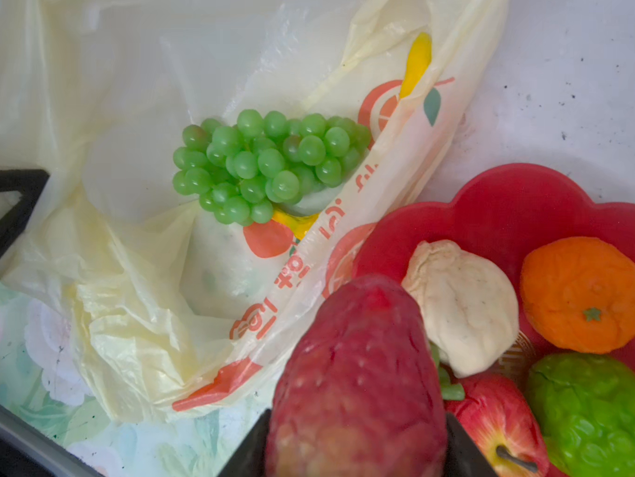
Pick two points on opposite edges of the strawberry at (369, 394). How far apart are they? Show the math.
Physical size: about 4.5 cm
Endpoints: (274, 394), (441, 394)
Apparent size = 441 - 274 = 167 px
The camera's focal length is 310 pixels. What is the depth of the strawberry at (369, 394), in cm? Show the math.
Depth = focal length * physical size / apparent size = 310 * 4.5 / 167 = 8.4 cm
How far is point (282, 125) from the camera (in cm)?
23.1
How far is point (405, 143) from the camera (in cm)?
18.0
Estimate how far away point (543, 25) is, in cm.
25.5
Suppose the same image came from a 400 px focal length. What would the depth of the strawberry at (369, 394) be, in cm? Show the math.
Depth = focal length * physical size / apparent size = 400 * 4.5 / 167 = 10.8 cm
